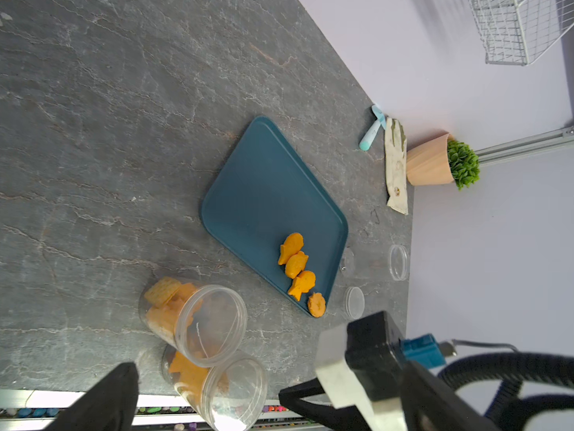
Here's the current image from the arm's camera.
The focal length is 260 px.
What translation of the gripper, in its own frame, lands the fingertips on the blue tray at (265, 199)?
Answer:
0.6 centimeters right, then 6.8 centimeters down, then 34.5 centimeters forward
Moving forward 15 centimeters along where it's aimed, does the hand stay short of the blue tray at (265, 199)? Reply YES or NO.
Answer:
YES
